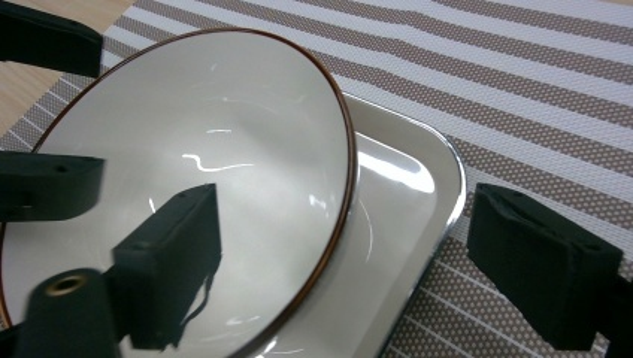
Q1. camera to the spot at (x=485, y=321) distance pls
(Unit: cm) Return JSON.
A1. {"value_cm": 12.2}

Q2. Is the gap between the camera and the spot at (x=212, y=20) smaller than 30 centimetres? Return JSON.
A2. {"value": true}

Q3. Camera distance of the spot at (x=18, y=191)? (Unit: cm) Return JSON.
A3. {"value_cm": 9.1}

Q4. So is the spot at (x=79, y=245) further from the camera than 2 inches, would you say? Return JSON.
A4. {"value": true}

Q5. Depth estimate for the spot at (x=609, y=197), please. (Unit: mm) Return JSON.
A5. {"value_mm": 130}

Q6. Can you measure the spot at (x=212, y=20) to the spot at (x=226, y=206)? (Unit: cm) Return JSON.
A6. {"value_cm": 14.9}

